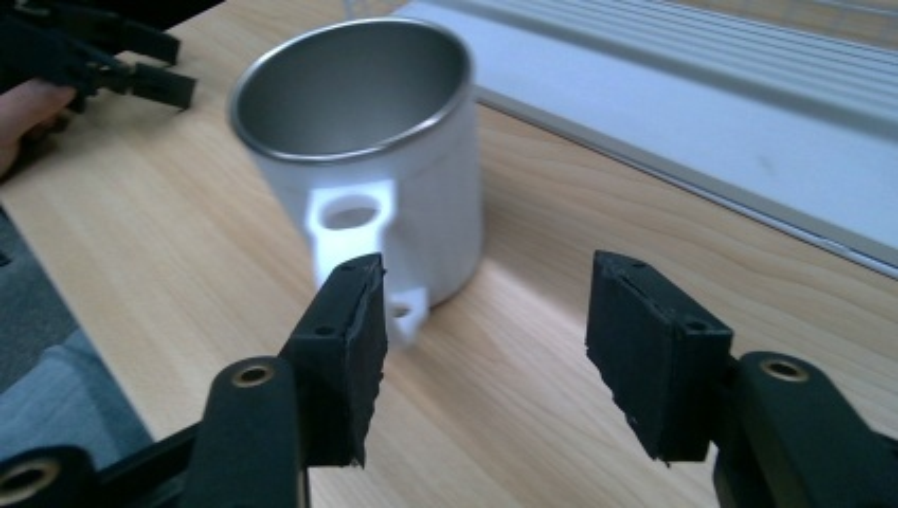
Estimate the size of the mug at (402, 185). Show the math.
Physical span ≈ 12.2 cm
Edge pixels: (317, 29), (459, 287)
Span in pixels = √((459 - 317)² + (287 - 29)²) = 294 px
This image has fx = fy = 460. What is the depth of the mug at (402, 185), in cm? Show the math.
Depth = focal length · physical span / span in pixels = 460 · 12.2 / 294 = 19.1 cm
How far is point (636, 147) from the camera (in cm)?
24.5
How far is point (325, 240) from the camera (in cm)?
13.5
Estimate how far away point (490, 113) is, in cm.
30.2
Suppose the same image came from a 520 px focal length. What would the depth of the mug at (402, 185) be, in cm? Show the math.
Depth = focal length · physical span / span in pixels = 520 · 12.2 / 294 = 21.6 cm
